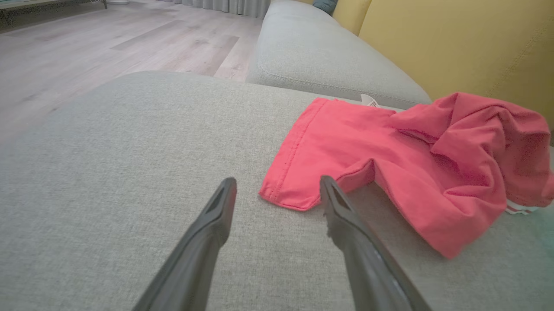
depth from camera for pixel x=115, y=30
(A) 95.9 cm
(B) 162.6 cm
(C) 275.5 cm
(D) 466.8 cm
B
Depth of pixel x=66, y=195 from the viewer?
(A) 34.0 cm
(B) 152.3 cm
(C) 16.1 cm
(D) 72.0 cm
C
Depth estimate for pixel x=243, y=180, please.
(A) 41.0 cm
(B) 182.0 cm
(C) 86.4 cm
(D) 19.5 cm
D
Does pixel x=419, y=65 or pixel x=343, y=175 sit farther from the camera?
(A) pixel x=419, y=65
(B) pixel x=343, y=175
A
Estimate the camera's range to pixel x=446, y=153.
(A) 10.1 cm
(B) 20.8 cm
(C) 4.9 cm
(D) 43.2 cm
B
